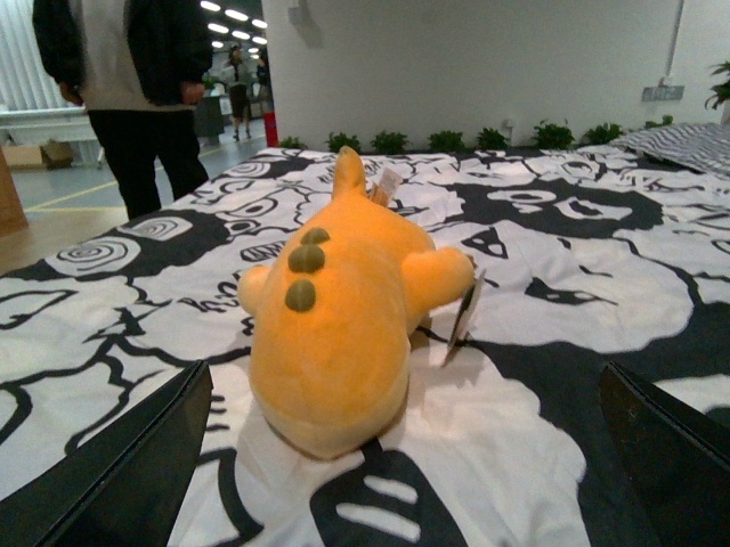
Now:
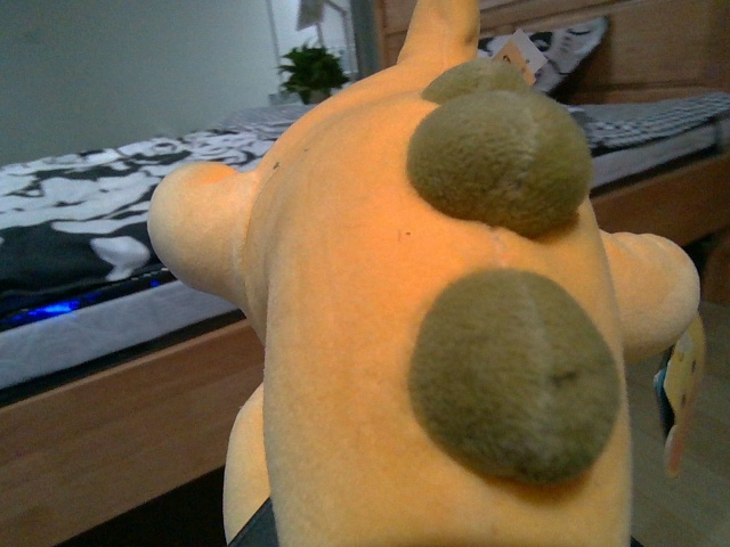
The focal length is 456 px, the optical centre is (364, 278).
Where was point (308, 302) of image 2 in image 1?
moved
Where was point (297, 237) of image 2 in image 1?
moved
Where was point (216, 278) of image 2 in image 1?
moved
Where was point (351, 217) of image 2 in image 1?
moved
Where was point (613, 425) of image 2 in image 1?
on the gripper
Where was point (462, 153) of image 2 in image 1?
moved
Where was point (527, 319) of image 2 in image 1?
moved
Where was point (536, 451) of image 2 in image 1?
on the gripper
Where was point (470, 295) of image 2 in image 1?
moved
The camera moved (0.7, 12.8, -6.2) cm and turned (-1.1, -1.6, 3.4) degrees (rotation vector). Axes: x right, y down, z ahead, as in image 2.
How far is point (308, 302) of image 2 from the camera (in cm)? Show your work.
Match in image 1: it moved, so can't triangulate
Estimated depth: about 6.6 cm
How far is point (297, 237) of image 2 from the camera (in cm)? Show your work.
Match in image 1: it moved, so can't triangulate
Estimated depth: about 7.4 cm
